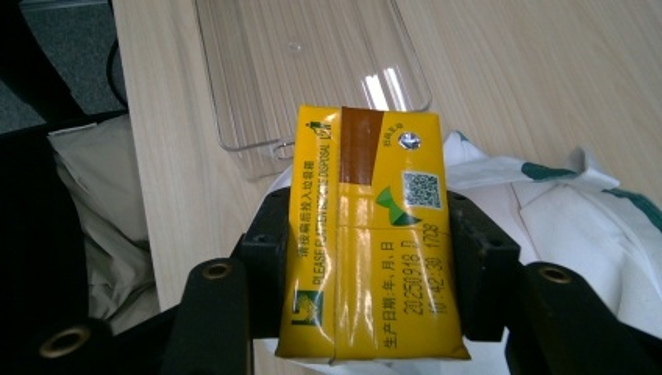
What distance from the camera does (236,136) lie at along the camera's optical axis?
1.015 feet

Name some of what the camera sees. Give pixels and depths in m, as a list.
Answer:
- carton (367, 235): 0.081 m
- tray (313, 71): 0.333 m

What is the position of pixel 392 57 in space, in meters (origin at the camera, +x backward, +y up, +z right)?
(-0.344, 0.132, 0.063)

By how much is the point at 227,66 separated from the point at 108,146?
7.13 inches

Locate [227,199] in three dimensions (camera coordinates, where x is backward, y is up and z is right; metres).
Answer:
(-0.294, -0.010, -0.090)

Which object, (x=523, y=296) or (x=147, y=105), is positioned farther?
(x=147, y=105)

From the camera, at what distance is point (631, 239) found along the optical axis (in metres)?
0.265

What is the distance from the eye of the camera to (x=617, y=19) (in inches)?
14.86

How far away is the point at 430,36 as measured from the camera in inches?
13.98

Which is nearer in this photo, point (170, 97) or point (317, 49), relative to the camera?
point (170, 97)

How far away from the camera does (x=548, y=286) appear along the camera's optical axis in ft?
0.204

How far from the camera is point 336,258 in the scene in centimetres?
8.0

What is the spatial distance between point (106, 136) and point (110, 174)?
2.02 inches

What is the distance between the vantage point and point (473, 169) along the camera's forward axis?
264mm

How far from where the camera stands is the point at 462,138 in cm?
29.6

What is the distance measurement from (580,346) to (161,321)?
0.071m

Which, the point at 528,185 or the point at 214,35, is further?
the point at 214,35

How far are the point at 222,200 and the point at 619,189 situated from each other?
0.305 m
